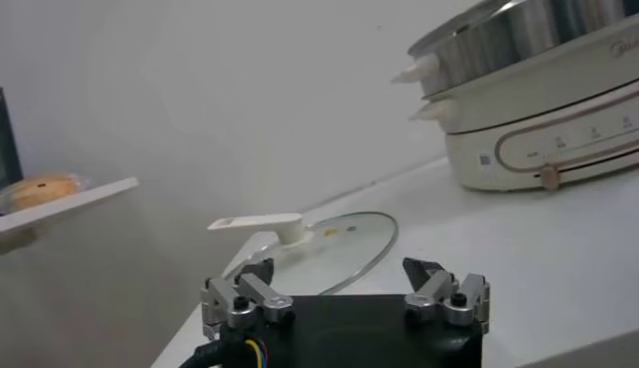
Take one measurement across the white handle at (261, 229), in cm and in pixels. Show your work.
Actual size ≈ 14.2 cm
Edge pixels: (208, 229), (305, 229)
Size in pixels = 305 - 208 = 97 px
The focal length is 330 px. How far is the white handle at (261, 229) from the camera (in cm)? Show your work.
Depth = focal length × actual size / size in pixels = 330 × 14.2 / 97 = 48.3 cm
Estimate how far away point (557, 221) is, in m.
0.309
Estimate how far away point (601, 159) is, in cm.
33.3
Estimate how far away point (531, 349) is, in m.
0.193
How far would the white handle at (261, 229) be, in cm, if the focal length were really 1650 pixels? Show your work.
Depth = focal length × actual size / size in pixels = 1650 × 14.2 / 97 = 241.5 cm
